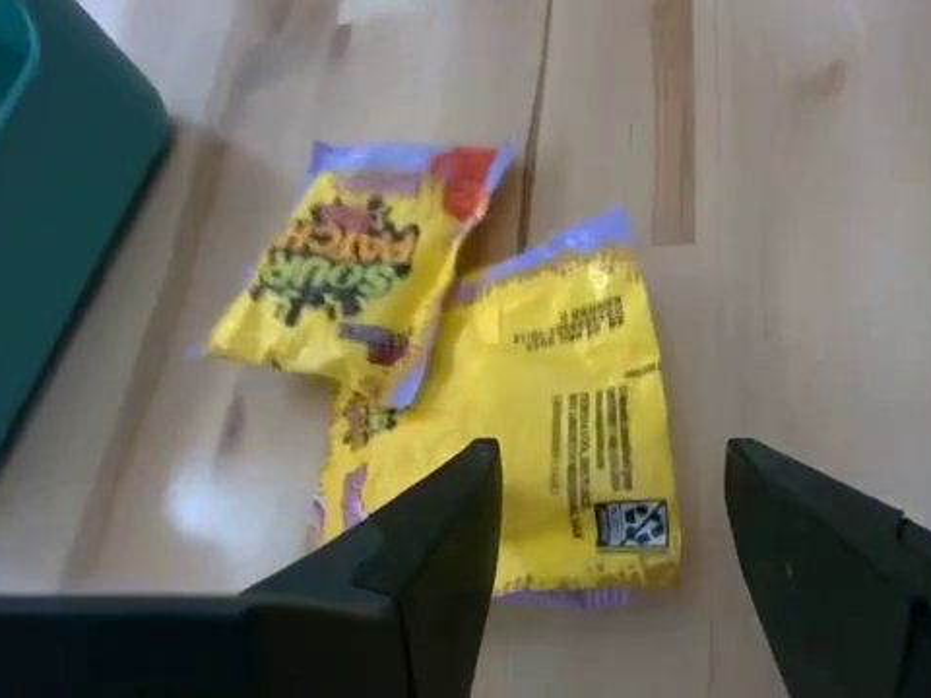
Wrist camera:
Prompt: If the frame stays fixed, which way must the picture move to put the teal bin at (51, 123) in the centre, left or right?
Response: Right

Prompt: Would tapping the teal bin at (51, 123) from the right move it closer to the middle of the image?
Response: No

